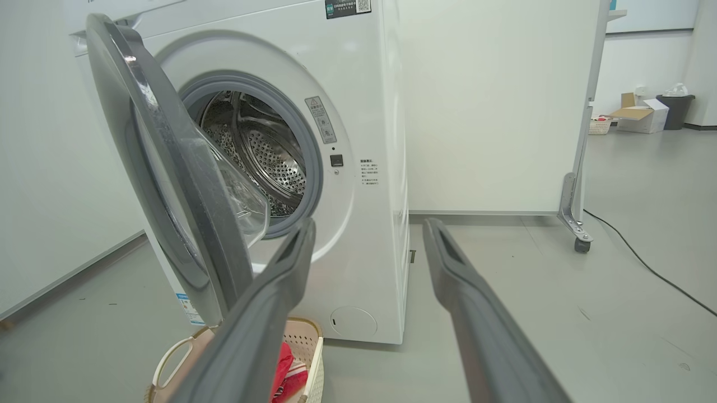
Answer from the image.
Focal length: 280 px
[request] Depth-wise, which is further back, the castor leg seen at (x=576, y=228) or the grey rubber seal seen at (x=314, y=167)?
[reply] the castor leg
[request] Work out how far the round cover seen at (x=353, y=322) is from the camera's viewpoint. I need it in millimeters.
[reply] ~570 millimeters
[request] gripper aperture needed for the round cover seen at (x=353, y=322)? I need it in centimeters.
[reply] ~9.7 centimeters
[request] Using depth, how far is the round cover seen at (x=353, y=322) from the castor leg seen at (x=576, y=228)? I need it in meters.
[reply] ~0.761 meters
